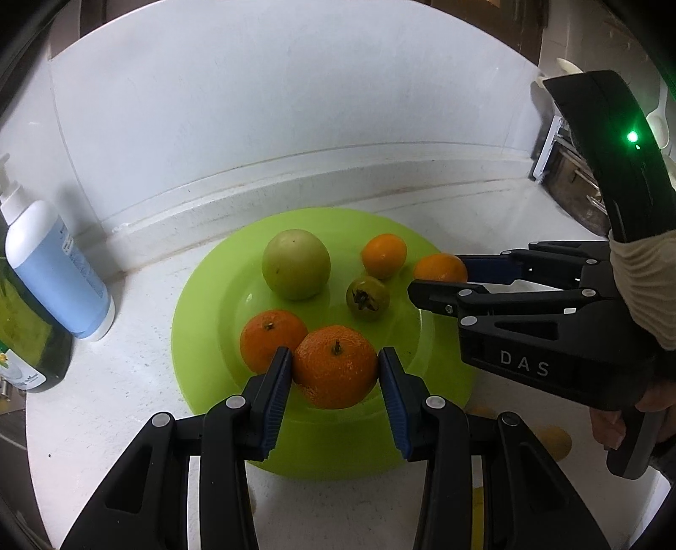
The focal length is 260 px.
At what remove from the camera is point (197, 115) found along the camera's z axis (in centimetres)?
16.2

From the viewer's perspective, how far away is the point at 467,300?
0.345 ft

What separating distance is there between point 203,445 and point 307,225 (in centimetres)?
20.5

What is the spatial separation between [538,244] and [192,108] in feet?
0.934

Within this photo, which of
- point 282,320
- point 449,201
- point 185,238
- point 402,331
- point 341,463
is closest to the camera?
point 341,463

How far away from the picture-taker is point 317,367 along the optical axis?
0.339ft

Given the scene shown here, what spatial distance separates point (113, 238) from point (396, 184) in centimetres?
32.7

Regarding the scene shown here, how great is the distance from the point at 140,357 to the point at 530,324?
24.6cm

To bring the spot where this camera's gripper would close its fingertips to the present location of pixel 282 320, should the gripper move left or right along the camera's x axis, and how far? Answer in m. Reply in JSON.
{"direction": "left", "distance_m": 0.029}

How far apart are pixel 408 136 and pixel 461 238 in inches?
5.49

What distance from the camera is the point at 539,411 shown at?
0.454 ft

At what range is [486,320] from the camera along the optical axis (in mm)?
86

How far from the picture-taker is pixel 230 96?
0.163m

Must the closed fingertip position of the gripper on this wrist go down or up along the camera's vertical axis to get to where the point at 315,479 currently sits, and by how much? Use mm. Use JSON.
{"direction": "down", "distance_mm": 64}

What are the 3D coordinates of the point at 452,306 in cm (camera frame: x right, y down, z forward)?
(6.1, 1.0, 12.5)

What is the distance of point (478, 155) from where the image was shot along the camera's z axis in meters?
0.323

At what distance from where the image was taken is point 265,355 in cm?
13.5

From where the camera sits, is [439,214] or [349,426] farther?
[439,214]

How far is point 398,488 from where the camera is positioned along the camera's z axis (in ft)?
0.381

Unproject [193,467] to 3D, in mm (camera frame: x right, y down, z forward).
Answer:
(-90, 115, 118)

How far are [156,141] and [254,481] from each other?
0.872ft

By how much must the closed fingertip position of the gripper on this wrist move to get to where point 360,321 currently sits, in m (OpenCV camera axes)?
(0.019, -0.011, 0.052)

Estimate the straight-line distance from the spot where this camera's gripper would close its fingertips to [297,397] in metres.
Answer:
0.043

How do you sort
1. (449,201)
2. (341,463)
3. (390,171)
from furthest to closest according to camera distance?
(449,201) → (390,171) → (341,463)

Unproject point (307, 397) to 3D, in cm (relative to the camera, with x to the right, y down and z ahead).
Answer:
(-1.2, 5.0, 10.9)

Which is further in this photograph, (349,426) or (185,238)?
(185,238)

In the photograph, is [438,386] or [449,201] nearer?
[438,386]
